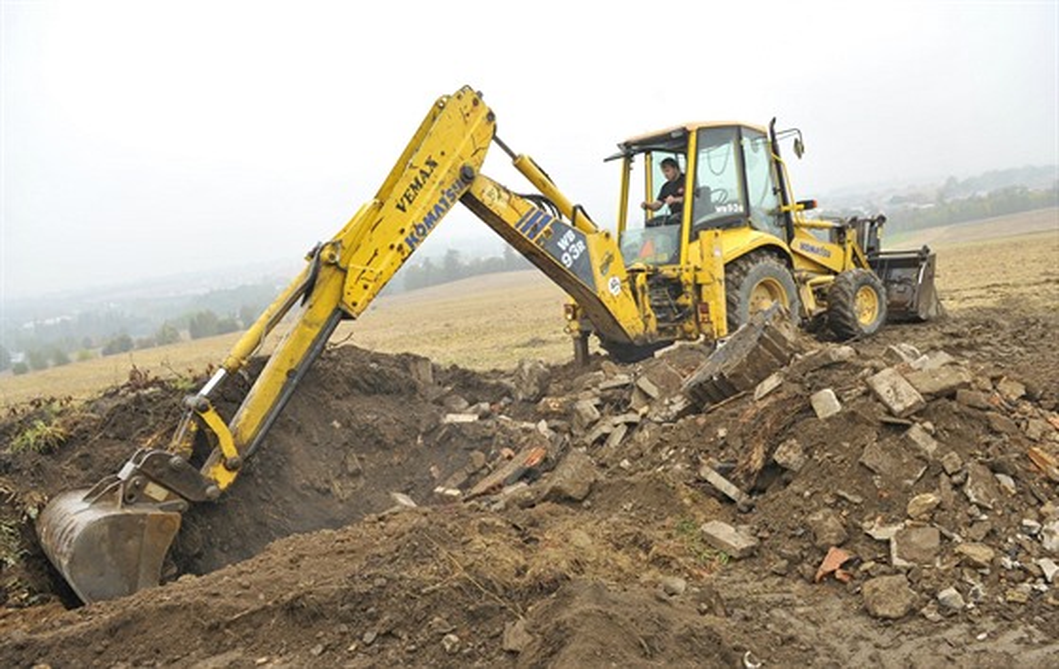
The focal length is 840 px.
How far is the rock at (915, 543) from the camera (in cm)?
435.5
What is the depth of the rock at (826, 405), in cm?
543.8
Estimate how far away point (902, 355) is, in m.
6.461
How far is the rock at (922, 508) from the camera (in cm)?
458.2
